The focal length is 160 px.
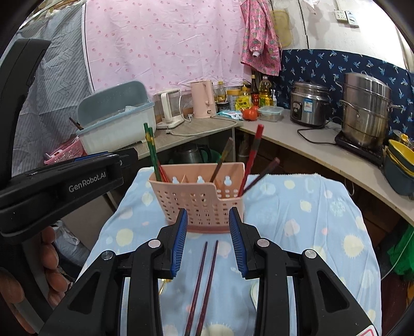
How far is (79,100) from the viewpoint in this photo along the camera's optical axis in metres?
0.625

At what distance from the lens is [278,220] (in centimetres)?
34.7

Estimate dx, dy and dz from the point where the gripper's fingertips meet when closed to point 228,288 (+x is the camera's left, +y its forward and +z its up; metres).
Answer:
(-0.037, 0.109, -0.172)

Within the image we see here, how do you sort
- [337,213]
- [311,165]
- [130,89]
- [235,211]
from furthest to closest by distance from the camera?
[130,89], [311,165], [337,213], [235,211]

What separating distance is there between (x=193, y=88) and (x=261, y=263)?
99.4 cm

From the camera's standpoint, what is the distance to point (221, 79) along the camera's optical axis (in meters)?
1.074

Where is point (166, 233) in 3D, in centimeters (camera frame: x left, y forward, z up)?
(2.5, 9.1, -3.7)

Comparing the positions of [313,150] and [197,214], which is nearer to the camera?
[197,214]

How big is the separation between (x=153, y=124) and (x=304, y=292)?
0.803 metres

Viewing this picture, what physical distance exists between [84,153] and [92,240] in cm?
49.9

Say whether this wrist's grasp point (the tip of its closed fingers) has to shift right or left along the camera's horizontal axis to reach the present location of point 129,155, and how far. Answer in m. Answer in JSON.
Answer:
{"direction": "left", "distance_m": 0.074}

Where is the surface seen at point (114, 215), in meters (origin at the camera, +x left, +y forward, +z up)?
(0.278, 0.406, -0.125)

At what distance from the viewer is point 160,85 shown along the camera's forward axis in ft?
2.814

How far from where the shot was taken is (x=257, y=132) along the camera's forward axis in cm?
20.3

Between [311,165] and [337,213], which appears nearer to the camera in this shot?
[337,213]

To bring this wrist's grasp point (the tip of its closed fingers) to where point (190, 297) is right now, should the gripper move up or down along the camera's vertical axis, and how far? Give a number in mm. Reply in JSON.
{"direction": "down", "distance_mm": 189}

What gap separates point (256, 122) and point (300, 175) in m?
0.540

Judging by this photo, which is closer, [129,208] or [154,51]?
[129,208]

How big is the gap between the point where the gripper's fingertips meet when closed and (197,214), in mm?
207

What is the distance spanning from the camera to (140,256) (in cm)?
6.6

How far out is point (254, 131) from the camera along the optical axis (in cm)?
78.3

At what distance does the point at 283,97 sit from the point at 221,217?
1.277 metres

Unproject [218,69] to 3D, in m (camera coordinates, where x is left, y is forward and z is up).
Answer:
(-0.077, 1.015, 0.786)

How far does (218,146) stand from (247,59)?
0.711m

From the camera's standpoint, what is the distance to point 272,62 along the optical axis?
0.954 m

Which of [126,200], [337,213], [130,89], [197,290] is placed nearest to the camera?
[197,290]

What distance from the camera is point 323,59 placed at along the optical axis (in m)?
0.637
